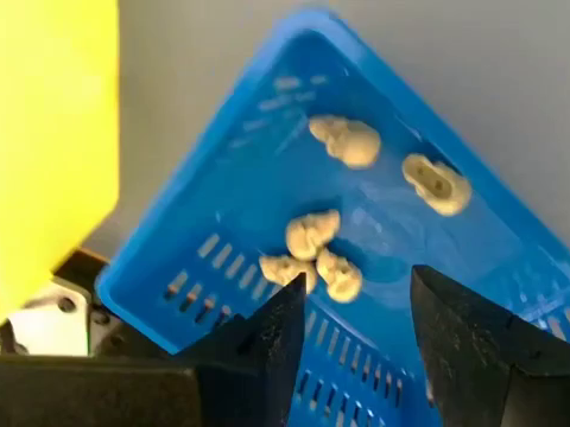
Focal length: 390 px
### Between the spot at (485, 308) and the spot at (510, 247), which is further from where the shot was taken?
the spot at (510, 247)

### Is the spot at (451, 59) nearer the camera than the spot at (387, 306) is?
yes

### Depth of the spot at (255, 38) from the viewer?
roughly 135 millimeters

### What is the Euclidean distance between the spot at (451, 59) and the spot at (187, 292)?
roughly 123 millimeters

